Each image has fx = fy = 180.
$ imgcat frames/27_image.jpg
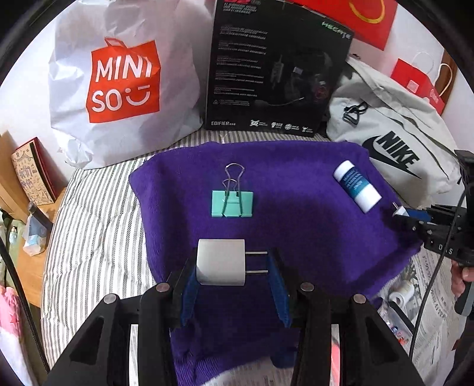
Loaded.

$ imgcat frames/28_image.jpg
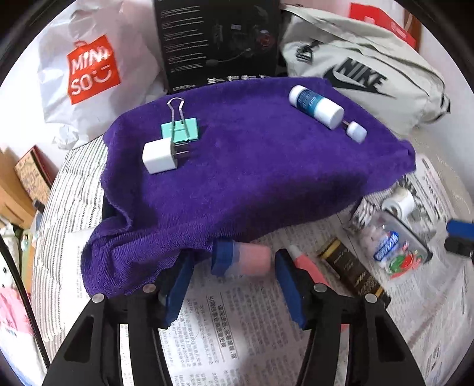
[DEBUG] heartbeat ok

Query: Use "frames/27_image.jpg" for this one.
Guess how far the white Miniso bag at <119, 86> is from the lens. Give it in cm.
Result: 12.1 cm
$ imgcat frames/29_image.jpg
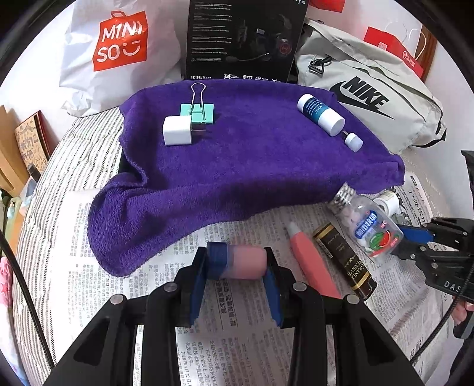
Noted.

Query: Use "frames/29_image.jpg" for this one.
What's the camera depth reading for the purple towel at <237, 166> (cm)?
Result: 17.2 cm
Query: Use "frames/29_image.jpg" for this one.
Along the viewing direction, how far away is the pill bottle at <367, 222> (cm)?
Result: 12.6 cm
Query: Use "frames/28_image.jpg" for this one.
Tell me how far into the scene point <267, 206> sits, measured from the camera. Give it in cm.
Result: 11.1 cm
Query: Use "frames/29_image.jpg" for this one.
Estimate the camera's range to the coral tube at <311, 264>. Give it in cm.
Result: 12.1 cm
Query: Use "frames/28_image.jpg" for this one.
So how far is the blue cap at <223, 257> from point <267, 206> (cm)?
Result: 4.0 cm
